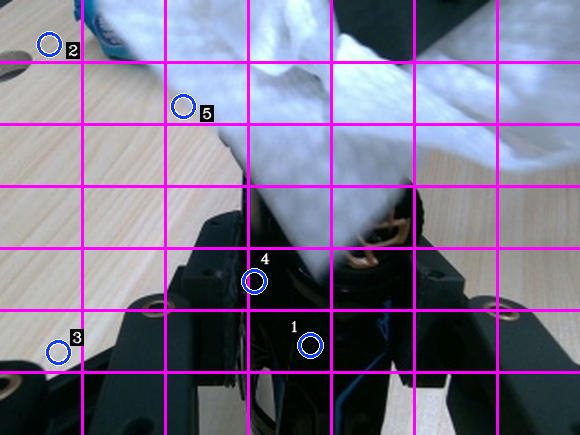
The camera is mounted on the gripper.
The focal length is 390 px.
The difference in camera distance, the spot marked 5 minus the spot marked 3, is 10.5 centimeters.
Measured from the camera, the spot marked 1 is 8.1 centimeters away.
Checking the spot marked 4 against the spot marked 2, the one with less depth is the spot marked 4.
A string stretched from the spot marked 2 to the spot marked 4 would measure 37.1 centimeters.
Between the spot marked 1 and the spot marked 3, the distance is 15.5 centimeters.
